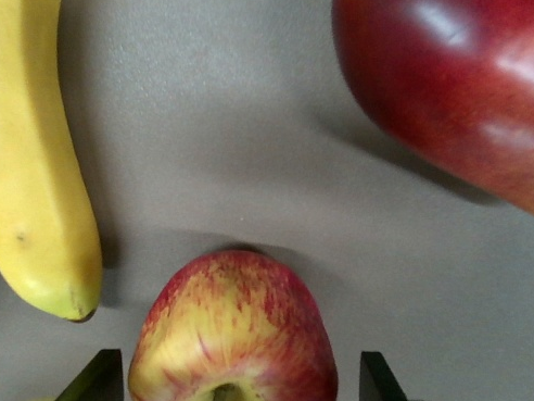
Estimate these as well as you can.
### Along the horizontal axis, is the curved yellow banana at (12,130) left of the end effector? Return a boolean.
true

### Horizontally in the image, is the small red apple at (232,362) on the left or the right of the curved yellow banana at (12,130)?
right

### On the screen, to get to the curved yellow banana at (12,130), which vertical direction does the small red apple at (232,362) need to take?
up

